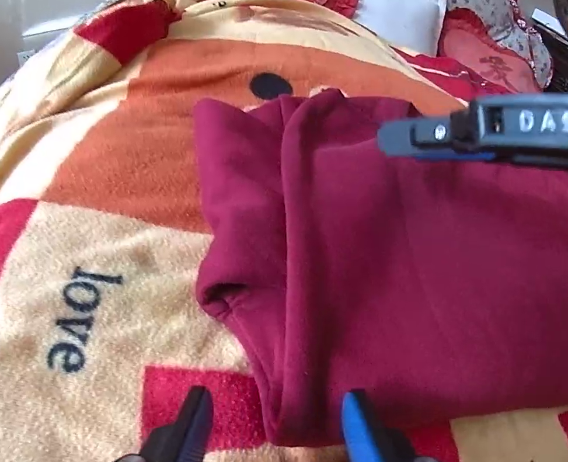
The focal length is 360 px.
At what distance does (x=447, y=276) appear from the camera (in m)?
0.17

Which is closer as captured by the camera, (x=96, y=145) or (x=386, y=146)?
(x=386, y=146)

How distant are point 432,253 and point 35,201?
0.712 ft

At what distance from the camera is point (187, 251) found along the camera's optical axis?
0.18 metres

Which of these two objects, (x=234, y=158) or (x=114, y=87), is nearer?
(x=234, y=158)

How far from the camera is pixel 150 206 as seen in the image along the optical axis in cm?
18.6

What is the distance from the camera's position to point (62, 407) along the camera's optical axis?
107 millimetres

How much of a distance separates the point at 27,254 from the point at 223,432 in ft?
0.41

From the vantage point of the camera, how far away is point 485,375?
137 mm

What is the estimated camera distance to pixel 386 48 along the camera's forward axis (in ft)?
1.52

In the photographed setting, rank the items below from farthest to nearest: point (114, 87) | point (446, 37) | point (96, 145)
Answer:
point (446, 37) → point (114, 87) → point (96, 145)

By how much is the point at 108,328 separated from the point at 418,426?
151mm

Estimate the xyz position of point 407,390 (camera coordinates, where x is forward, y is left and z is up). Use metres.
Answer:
(0.131, -0.052, -0.064)

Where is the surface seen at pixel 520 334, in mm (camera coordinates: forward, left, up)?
(149, -122, -47)

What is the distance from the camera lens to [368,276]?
16.2 centimetres

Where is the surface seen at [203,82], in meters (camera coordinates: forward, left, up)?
(0.272, 0.064, 0.125)

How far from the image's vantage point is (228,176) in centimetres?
17.8

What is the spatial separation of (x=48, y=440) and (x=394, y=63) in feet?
1.47

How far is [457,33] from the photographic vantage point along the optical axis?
2.680 ft

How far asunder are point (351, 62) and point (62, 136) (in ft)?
0.89

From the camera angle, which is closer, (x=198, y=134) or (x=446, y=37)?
(x=198, y=134)

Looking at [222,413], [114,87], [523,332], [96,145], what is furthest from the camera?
[114,87]

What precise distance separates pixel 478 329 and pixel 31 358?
202 mm
